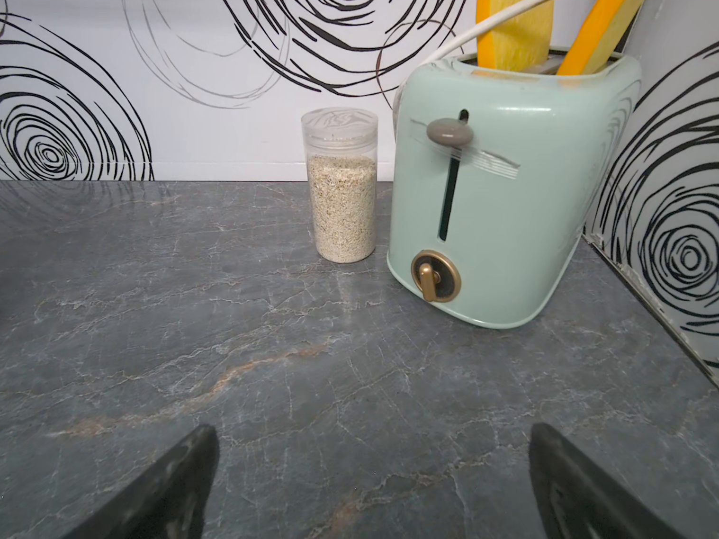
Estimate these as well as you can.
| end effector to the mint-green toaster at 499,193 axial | 11.0 cm |
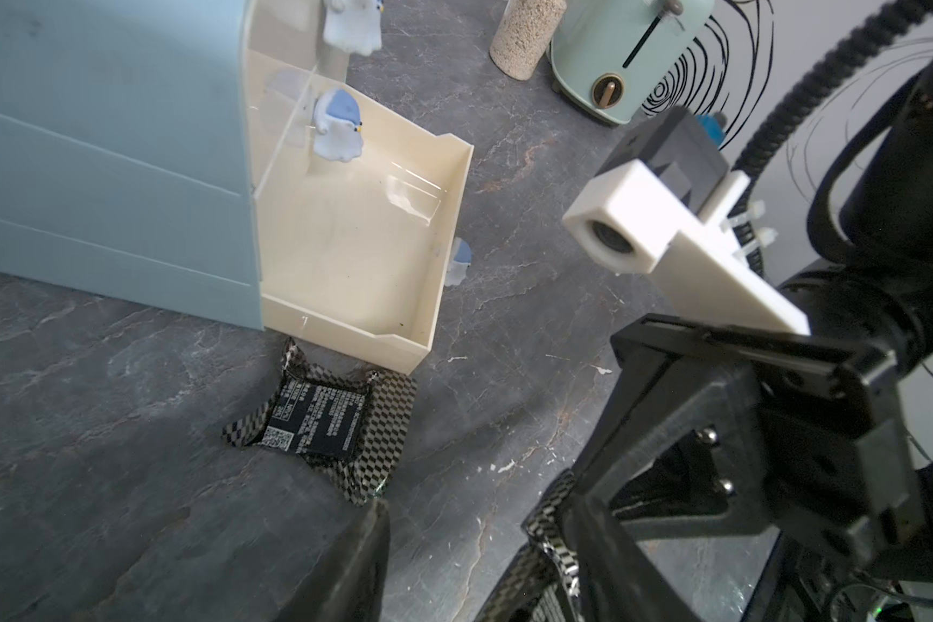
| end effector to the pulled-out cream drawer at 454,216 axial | 17.9 cm |
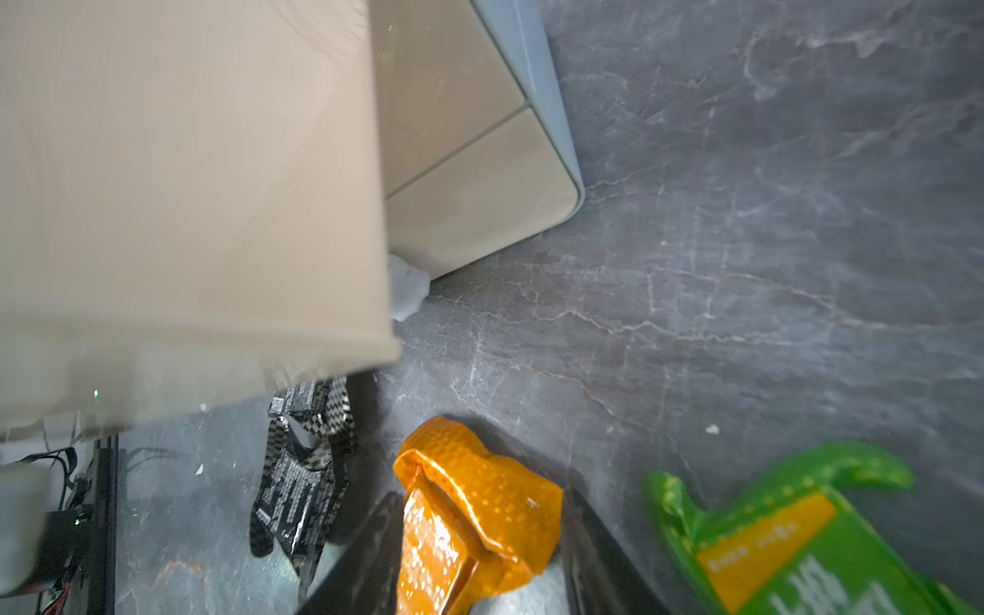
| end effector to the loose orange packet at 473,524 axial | 0.7 cm |
